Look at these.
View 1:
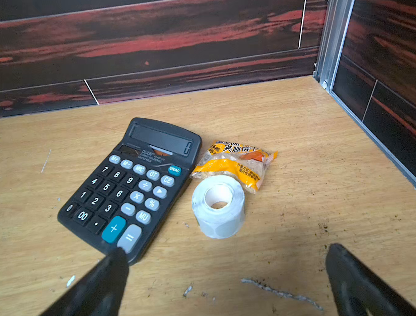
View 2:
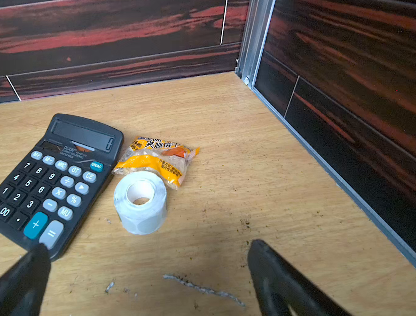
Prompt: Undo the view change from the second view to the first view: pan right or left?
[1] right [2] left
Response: [1] right

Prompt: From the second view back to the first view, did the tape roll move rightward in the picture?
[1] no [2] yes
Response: [2] yes

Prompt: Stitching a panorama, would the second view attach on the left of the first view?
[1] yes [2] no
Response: [2] no

